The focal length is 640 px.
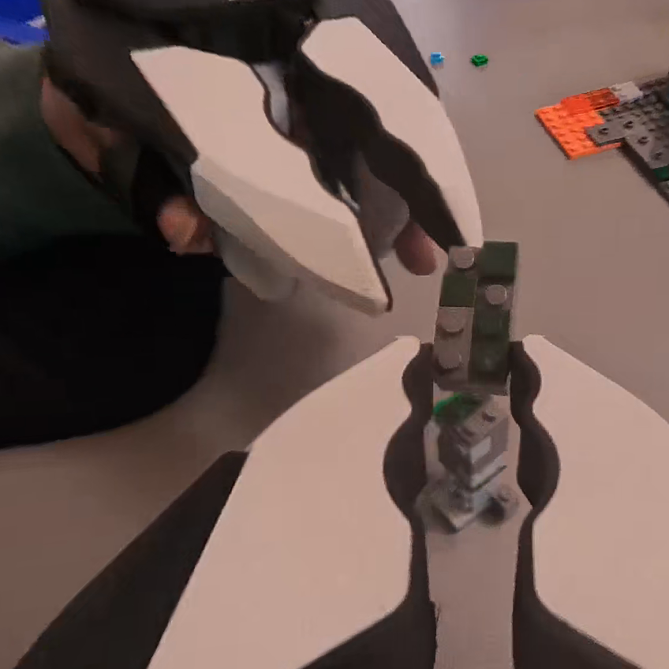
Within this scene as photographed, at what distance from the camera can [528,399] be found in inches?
4.16

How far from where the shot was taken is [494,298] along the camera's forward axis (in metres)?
0.132

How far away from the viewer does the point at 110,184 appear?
0.220 metres

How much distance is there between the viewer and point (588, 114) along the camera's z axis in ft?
1.190

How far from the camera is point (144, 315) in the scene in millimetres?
301

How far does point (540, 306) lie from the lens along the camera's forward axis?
0.286 meters

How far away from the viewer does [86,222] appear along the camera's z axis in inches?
11.63

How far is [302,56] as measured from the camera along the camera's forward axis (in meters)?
0.193
